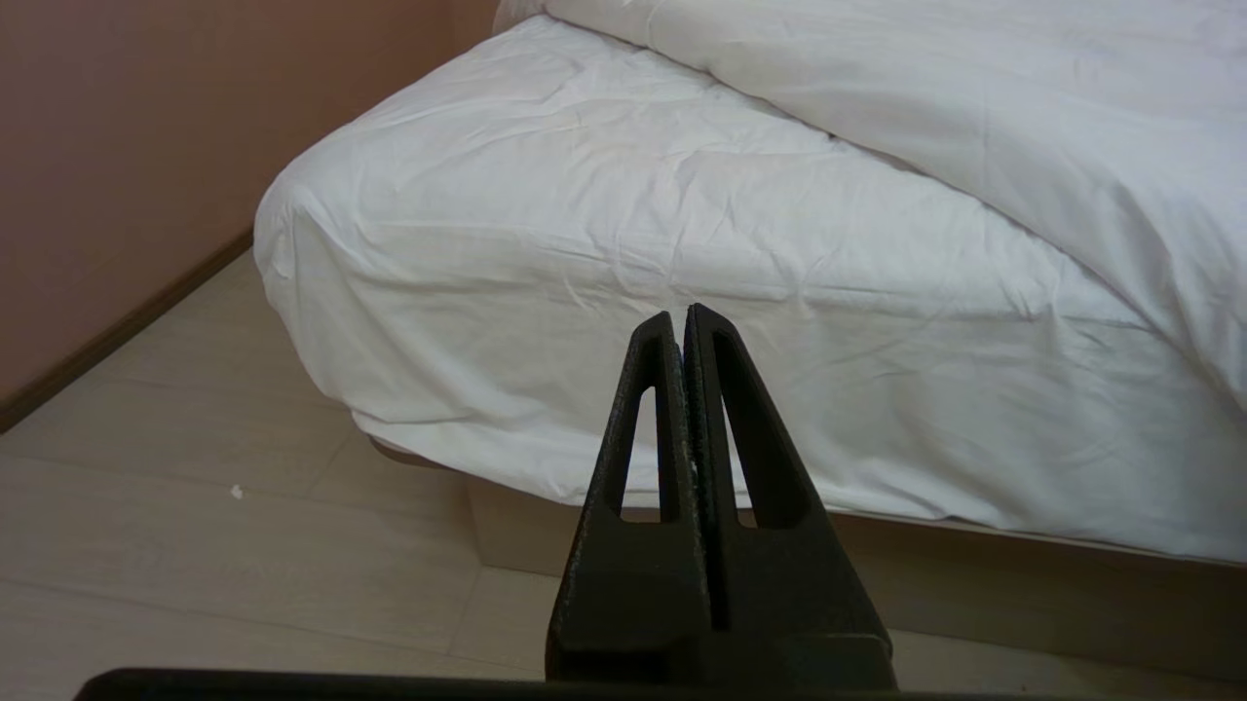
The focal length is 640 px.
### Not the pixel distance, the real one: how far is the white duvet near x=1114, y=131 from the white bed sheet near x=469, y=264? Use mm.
524 mm

